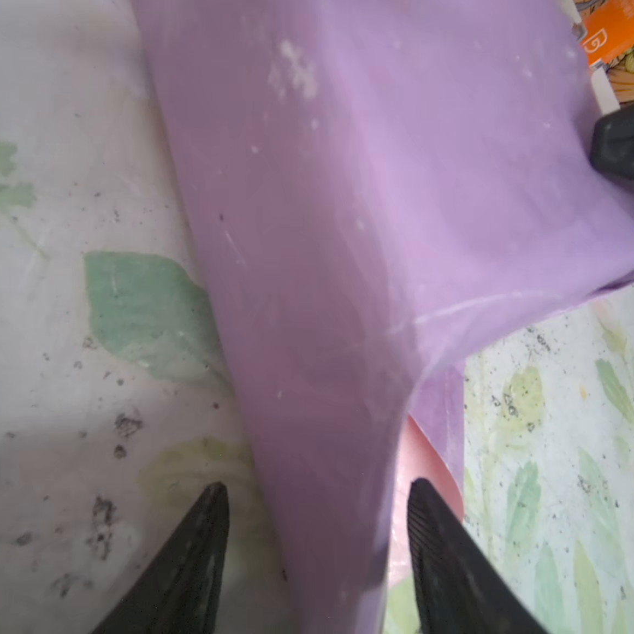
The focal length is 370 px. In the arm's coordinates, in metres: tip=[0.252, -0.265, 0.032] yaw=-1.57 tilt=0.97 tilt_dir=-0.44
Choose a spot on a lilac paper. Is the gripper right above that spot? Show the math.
Lilac paper: at (404, 216)
Spot straight below the gripper: (317, 507)
Offset right in the image ≈ -0.017 m, ignoring height (the point only appears right of the landing spot because of the viewpoint)
Offset up in the image ≈ 0.044 m
Image right, in the arm's axes = (cos(yaw), sin(yaw)) = (cos(-1.57), sin(-1.57)) = (0.001, -1.000)
Image up, in the arm's axes = (-sin(yaw), cos(yaw)) = (1.000, 0.001)
Move = offset right · image right + offset up · image up = -0.017 · (0.001, -1.000) + 0.044 · (1.000, 0.001) = (0.044, 0.017) m
Target = tip + move = (0.252, -0.265) + (0.044, 0.017) = (0.296, -0.248) m
Distance to move = √(0.044² + 0.017²) = 0.047 m
Lined up (within 0.02 m)? 0.047 ≥ 0.02, so no
